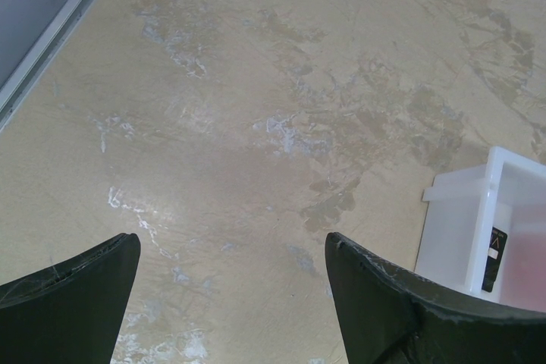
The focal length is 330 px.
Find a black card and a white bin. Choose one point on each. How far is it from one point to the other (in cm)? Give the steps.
Black card: pixel (491, 274), depth ≈ 32.7 cm
White bin: pixel (496, 182), depth ≈ 25.7 cm
Offset across the image ≈ 10.6 cm
Depth offset = 32.7 − 25.7 = 7.0 cm
Distance = √(offset across the image² + depth offset²) = √(10.6² + 7.0²) = 12.7 cm
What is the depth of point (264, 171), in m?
0.31
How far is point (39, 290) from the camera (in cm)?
8.0
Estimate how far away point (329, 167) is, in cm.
31.8
